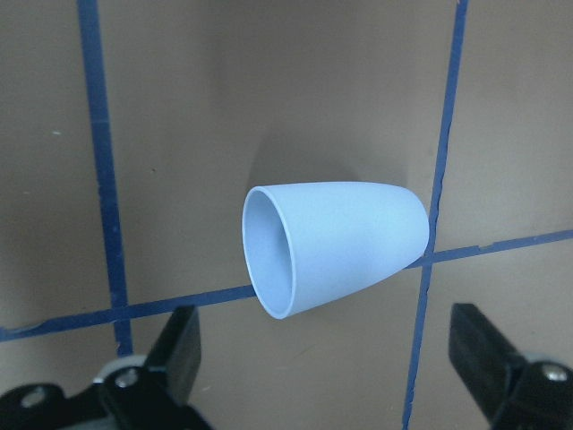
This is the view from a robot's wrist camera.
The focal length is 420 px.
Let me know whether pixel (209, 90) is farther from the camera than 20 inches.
no

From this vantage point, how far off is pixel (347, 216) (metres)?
That's 0.224 metres.

